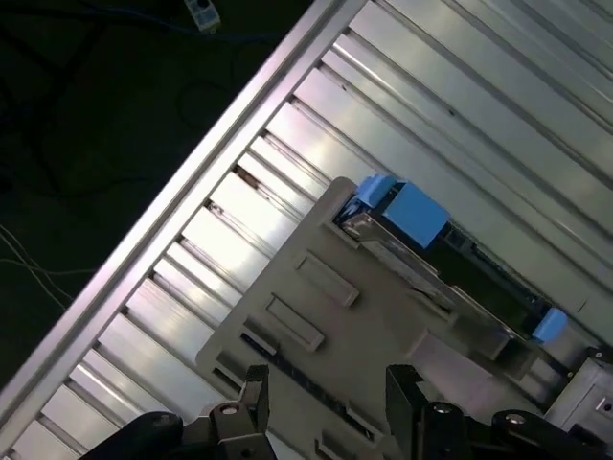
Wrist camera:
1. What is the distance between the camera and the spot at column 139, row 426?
The camera is 10.4 cm from the spot at column 139, row 426.
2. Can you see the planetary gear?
No.
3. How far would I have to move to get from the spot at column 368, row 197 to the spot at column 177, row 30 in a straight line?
Approximately 123.8 cm.
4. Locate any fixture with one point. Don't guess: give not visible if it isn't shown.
column 316, row 317
